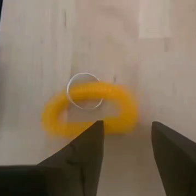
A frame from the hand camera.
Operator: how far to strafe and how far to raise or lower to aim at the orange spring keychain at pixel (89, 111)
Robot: left 26 millimetres, then up 5 millimetres
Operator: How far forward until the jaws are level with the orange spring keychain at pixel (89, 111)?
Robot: 14 millimetres
